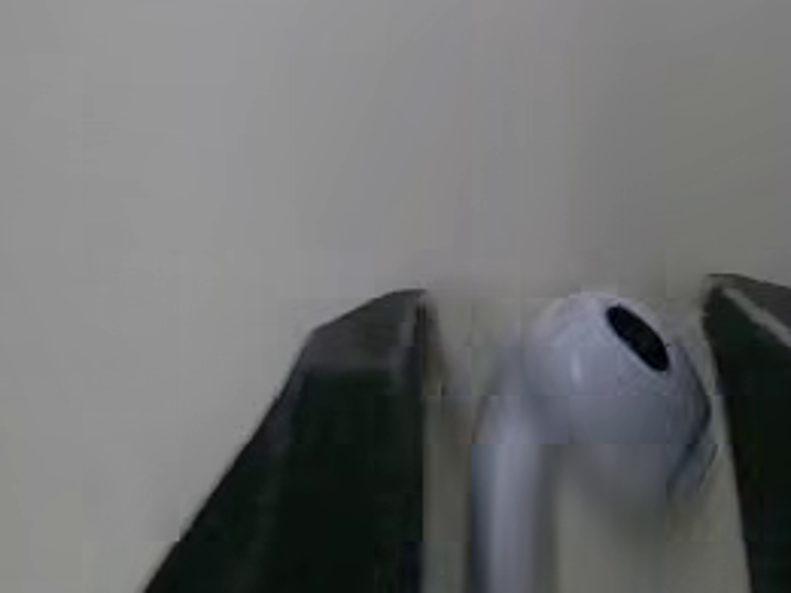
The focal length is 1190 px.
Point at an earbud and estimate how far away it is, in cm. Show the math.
Pixel: (597, 390)
Endpoints: (469, 544), (677, 343)
Apparent size = √((677 - 469)² + (544 - 343)²) = 289 px
Physical size ≈ 2.3 cm
Distance = focal length × physical size / apparent size = 1190 × 2.3 / 289 = 9.5 cm
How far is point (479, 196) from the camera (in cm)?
10.2
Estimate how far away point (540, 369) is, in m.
0.10
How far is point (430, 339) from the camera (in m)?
0.10
